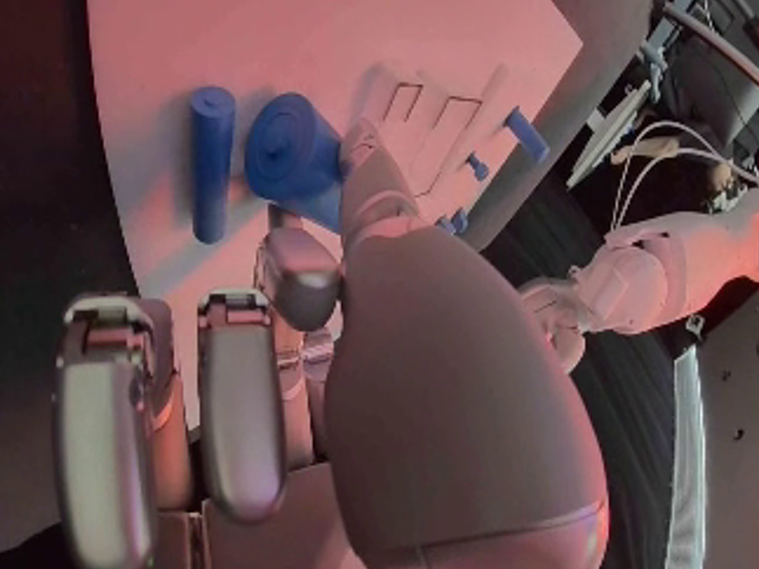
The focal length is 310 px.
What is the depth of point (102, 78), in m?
0.061
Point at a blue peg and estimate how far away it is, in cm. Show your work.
Pixel: (210, 165)
Endpoints: (212, 88), (212, 243)
Size in pixels = 243 − 88 = 155 px
True size ≈ 4.9 cm
Distance = focal length × true size ÷ size in pixels = 310 × 4.9 ÷ 155 = 9.8 cm
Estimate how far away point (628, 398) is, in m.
1.445
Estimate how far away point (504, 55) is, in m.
0.180
